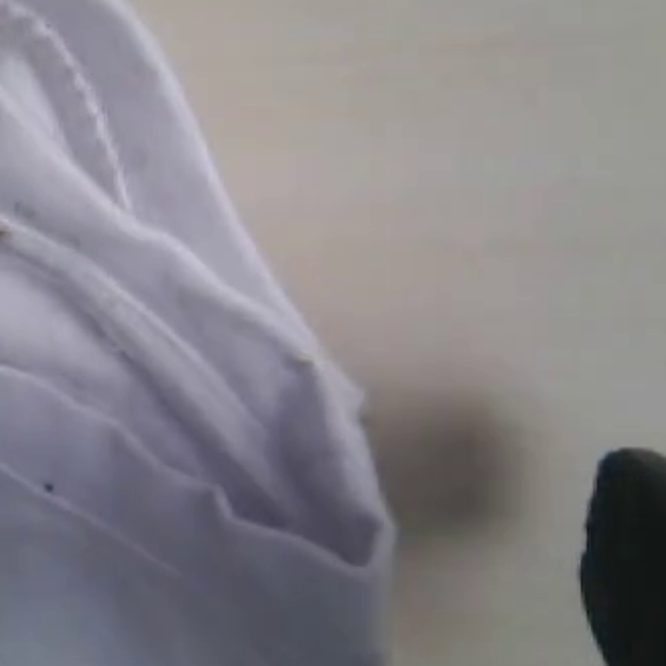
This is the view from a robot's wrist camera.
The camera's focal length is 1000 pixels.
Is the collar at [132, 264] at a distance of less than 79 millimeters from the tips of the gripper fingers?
Yes.
